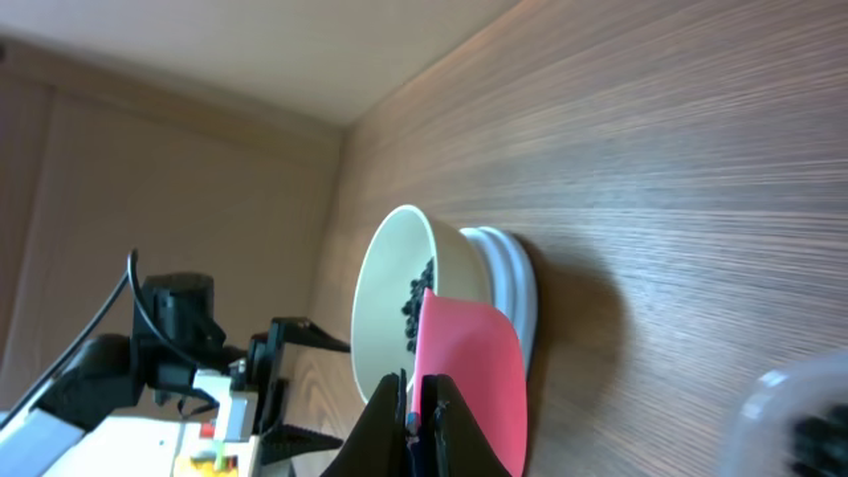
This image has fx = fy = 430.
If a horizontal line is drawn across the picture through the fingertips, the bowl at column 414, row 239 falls above it.
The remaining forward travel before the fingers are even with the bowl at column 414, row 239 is 301 mm.
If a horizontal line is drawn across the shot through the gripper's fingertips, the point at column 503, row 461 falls below it.
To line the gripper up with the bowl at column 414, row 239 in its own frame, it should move 7 mm left and 100 mm down.
